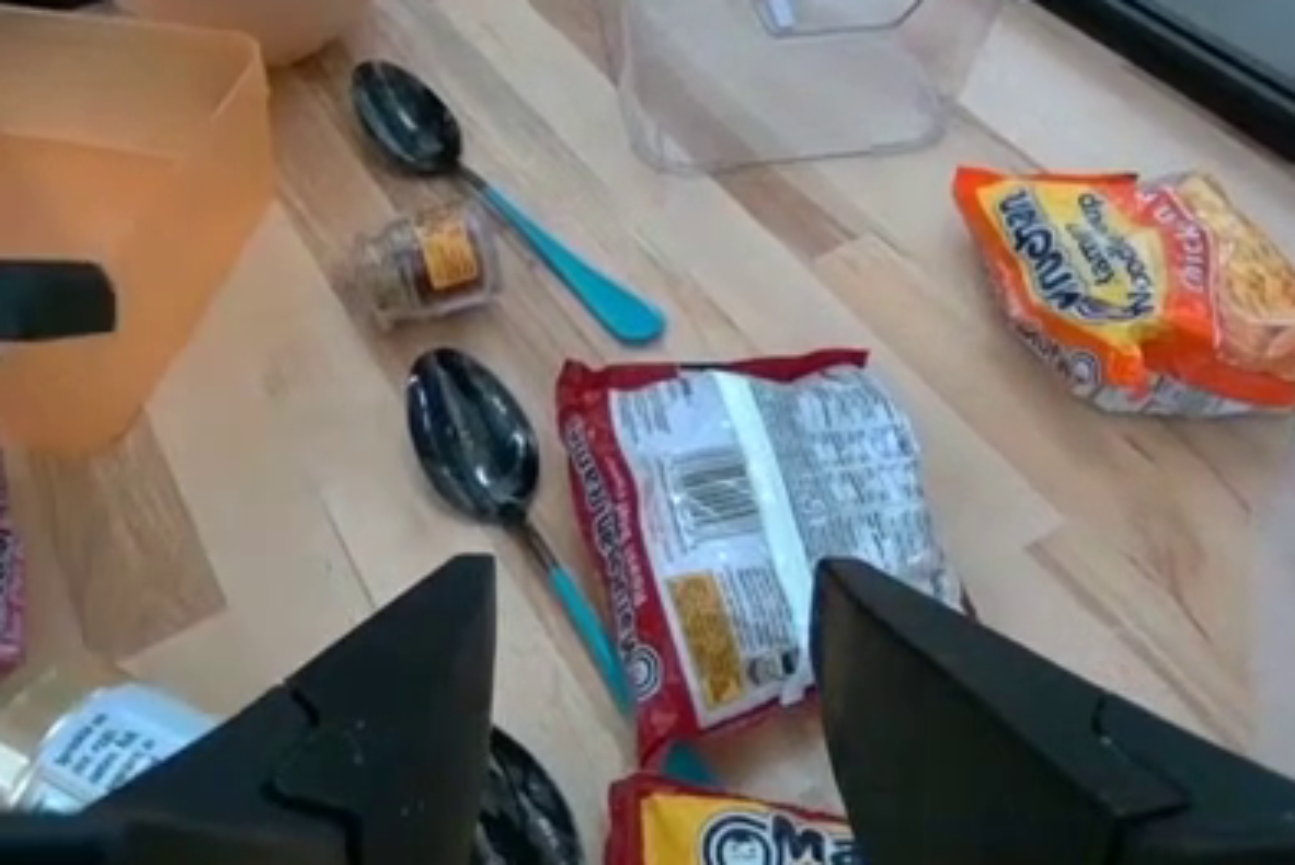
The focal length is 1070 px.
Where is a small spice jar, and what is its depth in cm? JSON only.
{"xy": [428, 258], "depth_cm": 40.9}
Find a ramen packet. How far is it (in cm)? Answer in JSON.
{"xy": [1158, 300], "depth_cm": 36.7}
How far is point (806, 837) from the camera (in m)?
0.27
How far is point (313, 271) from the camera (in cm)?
45.9
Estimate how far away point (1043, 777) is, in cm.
6.5
